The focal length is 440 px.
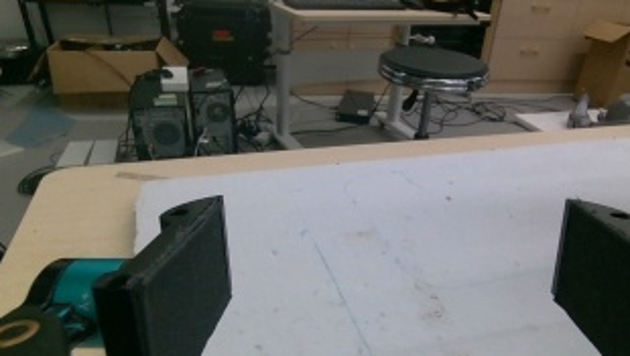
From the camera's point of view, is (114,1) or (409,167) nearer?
(409,167)

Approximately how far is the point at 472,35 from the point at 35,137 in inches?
97.50

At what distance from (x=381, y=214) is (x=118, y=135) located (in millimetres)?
2046

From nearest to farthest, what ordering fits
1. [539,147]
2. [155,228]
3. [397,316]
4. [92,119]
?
[397,316] → [155,228] → [539,147] → [92,119]

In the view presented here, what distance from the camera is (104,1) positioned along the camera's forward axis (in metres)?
2.666

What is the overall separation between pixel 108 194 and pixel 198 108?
4.261 ft

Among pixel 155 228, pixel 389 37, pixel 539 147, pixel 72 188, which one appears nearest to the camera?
pixel 155 228

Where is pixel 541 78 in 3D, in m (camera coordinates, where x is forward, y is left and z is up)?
(2.955, -1.565, 0.687)

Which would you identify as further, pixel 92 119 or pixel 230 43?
pixel 230 43

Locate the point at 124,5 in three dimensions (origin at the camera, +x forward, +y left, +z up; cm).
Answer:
(288.1, 116.6, 106.5)

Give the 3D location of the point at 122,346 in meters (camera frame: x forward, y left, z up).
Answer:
(0.067, 0.028, -0.025)

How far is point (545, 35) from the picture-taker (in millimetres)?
2818

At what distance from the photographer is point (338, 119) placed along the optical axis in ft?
7.921

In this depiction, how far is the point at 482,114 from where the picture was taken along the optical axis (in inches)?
104.48

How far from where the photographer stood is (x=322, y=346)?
0.258 meters

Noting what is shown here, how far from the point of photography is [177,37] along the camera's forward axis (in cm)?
274.6

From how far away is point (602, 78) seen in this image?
2763mm

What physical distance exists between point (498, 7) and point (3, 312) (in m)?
2.968

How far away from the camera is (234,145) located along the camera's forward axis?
1.801m

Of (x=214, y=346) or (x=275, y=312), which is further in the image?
(x=275, y=312)

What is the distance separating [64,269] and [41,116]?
8.683 ft

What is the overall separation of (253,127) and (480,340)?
196.7 centimetres

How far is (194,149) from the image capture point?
1.599 metres
